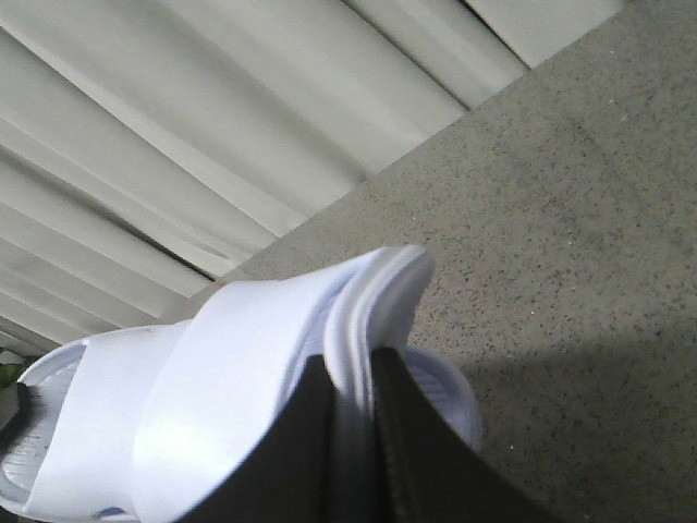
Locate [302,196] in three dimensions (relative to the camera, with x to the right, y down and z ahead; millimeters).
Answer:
(-68, -73, 719)

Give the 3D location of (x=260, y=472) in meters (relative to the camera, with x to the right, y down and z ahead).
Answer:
(-0.013, 0.030, 0.073)

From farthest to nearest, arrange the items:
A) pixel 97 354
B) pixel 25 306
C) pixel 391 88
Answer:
pixel 25 306 → pixel 391 88 → pixel 97 354

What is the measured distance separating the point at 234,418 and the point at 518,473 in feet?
0.664

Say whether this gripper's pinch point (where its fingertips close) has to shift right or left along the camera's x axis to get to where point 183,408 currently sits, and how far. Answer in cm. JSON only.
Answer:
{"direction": "left", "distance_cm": 4.8}

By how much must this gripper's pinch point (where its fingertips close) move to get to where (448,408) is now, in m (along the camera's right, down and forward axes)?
(0.029, 0.018, 0.051)

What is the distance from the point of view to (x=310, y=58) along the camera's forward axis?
564 mm

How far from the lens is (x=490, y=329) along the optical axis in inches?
14.08

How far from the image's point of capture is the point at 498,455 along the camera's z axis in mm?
298

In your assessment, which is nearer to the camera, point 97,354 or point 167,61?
point 97,354

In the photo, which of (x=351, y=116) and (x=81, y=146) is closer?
(x=351, y=116)

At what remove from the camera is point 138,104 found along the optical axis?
25.17 inches

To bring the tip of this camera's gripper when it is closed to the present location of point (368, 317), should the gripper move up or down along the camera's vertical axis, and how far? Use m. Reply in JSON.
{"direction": "up", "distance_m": 0.018}

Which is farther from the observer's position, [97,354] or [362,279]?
[97,354]

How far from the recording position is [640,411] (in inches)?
9.89

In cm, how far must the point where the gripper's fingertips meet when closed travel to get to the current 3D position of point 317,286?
3.4

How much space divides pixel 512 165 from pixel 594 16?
14.8 centimetres

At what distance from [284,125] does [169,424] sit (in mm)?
545

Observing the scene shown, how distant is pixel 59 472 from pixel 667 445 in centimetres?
25.6

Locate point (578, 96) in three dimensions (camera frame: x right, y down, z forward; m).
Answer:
(0.180, -0.123, 0.428)

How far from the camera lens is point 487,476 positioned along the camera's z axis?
6.9 centimetres

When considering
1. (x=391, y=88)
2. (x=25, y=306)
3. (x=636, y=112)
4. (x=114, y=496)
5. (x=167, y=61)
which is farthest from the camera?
(x=25, y=306)

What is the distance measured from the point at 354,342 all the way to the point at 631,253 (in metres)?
0.255

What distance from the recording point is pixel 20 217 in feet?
2.991

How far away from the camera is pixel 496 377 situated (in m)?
0.331

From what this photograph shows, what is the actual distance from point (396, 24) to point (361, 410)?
0.489 metres

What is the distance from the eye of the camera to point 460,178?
1.632 feet
